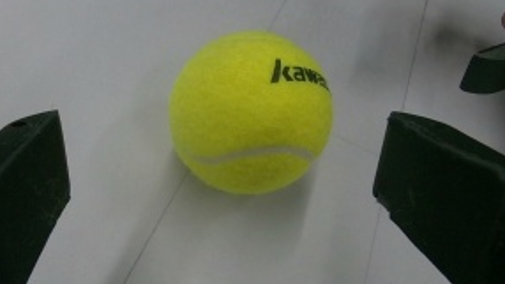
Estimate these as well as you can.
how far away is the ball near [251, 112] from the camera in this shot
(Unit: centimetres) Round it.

13 cm.

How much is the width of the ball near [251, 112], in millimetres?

61 mm.

